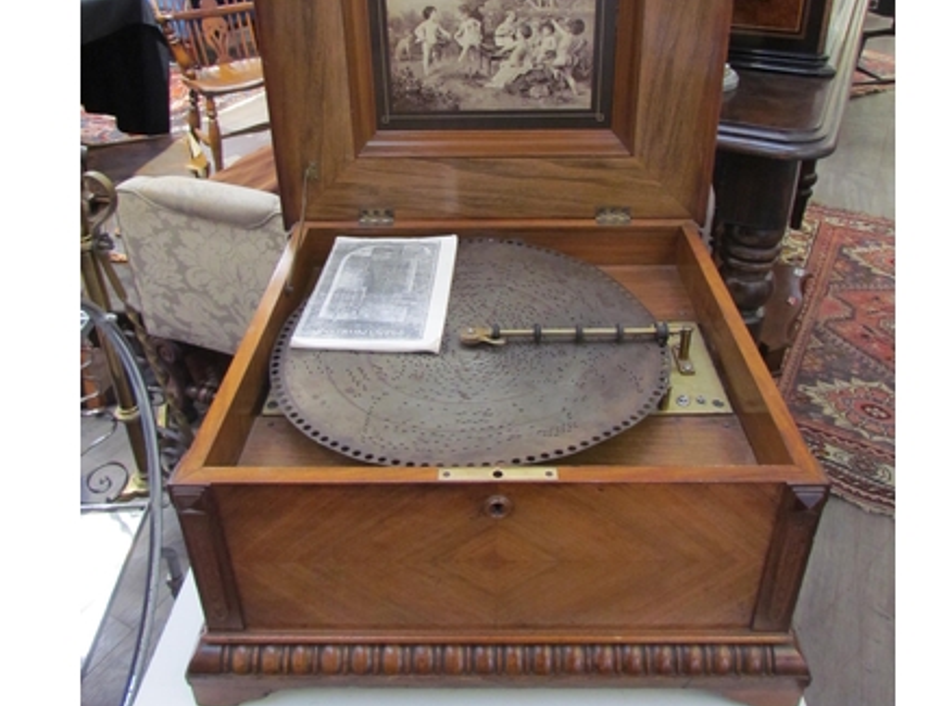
<question>How long is the perforated metal disc at (483, 379), measured along its longest visible side?</question>
<answer>14.7 in</answer>
